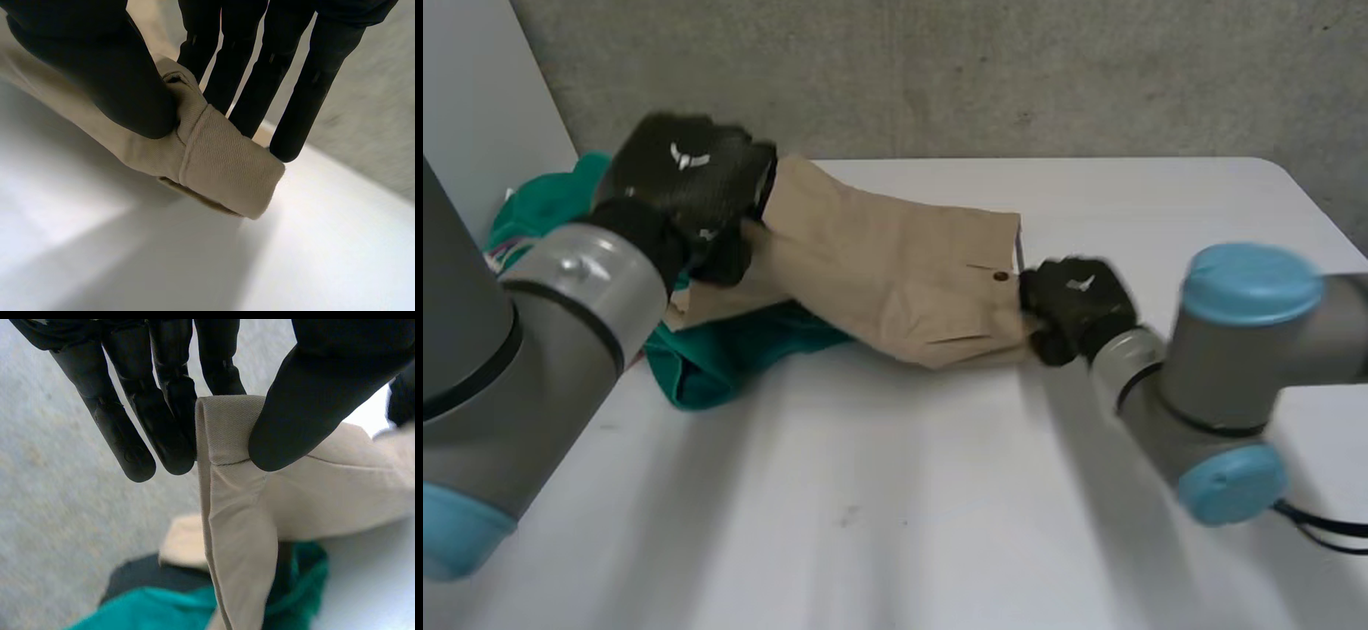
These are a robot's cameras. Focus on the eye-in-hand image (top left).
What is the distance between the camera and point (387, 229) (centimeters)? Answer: About 41.9 centimeters from the camera.
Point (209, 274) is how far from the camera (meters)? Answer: Around 0.251 meters.
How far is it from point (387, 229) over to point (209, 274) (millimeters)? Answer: Somewhere around 342 millimeters.
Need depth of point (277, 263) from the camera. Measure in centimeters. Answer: Close to 29.1 centimeters.
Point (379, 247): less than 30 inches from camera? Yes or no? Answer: yes
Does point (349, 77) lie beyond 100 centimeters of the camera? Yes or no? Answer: no
